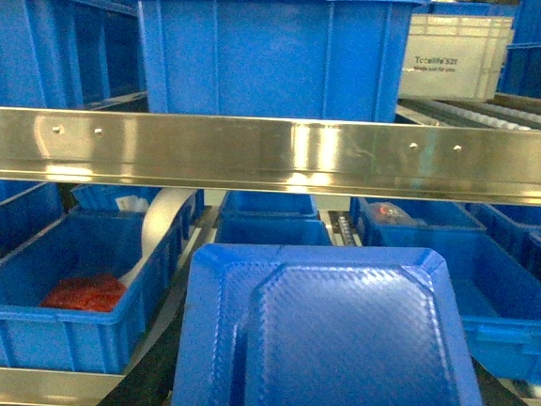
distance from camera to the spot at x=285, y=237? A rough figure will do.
Roughly 118 cm
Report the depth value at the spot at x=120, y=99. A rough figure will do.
Roughly 61 cm
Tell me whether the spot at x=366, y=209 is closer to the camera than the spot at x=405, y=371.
No
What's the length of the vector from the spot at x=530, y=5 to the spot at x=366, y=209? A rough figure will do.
Roughly 80 cm
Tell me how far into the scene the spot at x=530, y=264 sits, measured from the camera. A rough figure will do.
Roughly 112 cm
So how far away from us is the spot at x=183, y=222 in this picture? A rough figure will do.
Roughly 129 cm
